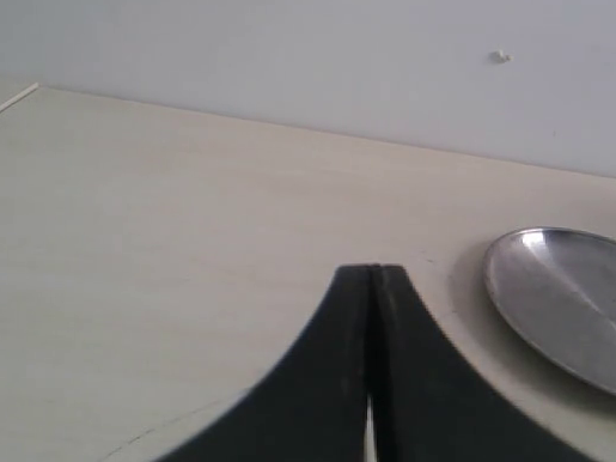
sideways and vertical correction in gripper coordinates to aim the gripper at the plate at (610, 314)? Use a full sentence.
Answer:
The sideways and vertical offset from the gripper's axis to the plate at (610, 314) is 7.6 in to the right and 8.6 in down.
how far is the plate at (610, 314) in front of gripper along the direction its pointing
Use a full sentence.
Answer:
Projected onto the approach axis, the distance from the fingertips to the plate at (610, 314) comes to 11.8 in.
